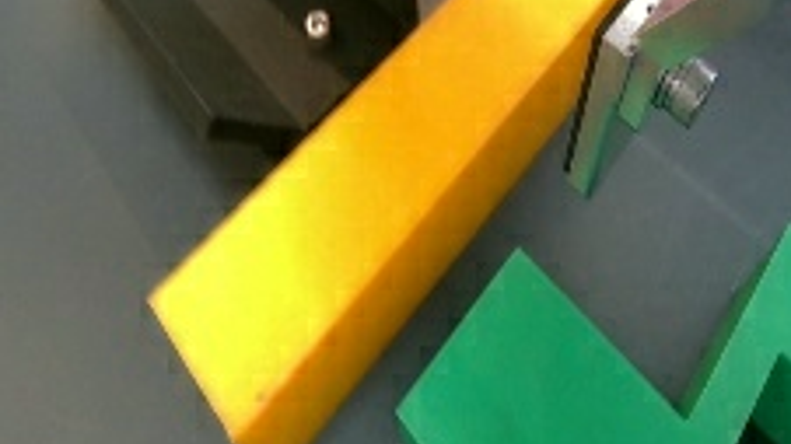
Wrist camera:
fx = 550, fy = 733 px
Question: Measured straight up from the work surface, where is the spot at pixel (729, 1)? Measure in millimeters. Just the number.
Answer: 103

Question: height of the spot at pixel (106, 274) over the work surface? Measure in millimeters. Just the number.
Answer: 0

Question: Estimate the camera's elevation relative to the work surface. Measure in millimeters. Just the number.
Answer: 160

